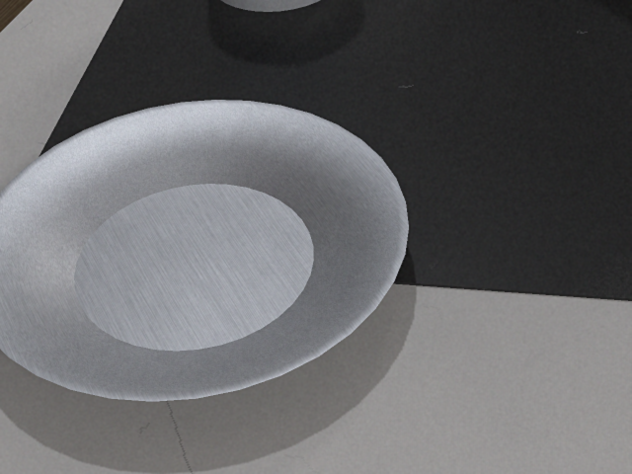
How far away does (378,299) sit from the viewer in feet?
1.228

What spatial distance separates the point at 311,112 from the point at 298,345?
0.453ft

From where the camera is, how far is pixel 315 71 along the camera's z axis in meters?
0.499

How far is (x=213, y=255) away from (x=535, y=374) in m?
0.116

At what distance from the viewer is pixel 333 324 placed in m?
0.371

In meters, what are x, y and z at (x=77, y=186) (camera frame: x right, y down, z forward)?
(-0.085, -0.018, 0.436)

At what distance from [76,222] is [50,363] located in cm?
7.5

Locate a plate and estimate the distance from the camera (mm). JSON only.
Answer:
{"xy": [195, 249], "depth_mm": 418}

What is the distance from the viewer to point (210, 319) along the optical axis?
1.290 feet

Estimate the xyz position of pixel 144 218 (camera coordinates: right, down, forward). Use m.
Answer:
(-0.061, -0.006, 0.432)

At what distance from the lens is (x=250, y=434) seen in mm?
364

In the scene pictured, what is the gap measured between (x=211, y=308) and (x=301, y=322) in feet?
0.112

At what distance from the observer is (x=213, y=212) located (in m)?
0.432

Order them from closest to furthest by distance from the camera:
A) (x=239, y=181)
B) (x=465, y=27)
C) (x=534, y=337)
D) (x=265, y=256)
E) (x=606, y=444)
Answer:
1. (x=606, y=444)
2. (x=534, y=337)
3. (x=265, y=256)
4. (x=239, y=181)
5. (x=465, y=27)

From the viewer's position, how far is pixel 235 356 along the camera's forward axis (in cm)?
37.1

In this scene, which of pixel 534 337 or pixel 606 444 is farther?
pixel 534 337

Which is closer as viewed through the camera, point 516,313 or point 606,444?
point 606,444

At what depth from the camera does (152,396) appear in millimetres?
352
